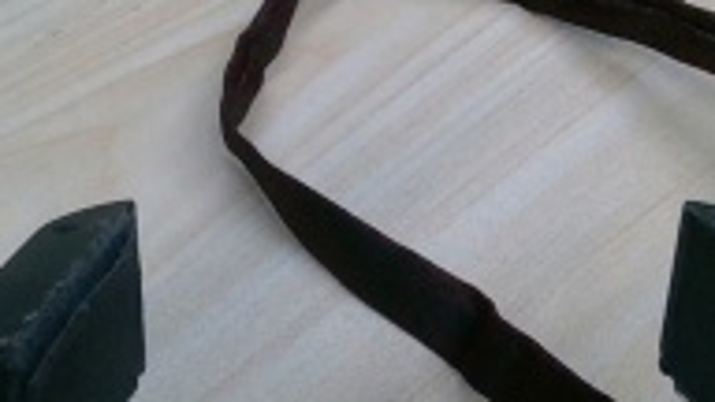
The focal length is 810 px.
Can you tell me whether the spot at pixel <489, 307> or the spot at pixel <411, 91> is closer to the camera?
The spot at pixel <489, 307>
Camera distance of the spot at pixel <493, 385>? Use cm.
About 15 centimeters
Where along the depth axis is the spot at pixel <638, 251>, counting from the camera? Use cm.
About 16 centimeters
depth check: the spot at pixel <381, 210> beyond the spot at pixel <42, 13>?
No
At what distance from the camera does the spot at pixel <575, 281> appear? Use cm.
About 16 centimeters
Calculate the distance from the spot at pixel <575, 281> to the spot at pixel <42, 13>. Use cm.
About 14 centimeters
